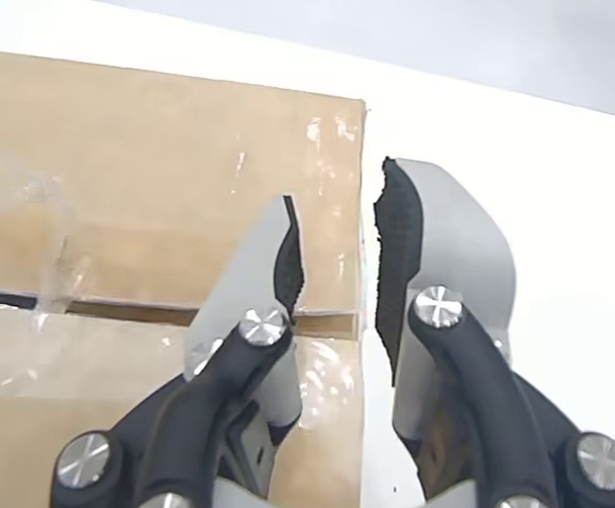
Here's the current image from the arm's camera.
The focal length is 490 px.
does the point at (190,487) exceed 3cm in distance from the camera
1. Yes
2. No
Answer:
1
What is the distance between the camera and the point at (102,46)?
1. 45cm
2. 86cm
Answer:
1
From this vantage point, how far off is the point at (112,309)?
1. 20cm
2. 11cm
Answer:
1
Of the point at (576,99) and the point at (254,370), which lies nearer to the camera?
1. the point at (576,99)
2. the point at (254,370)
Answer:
2
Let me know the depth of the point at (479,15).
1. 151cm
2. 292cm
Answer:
1
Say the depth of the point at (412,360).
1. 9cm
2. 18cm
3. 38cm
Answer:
1
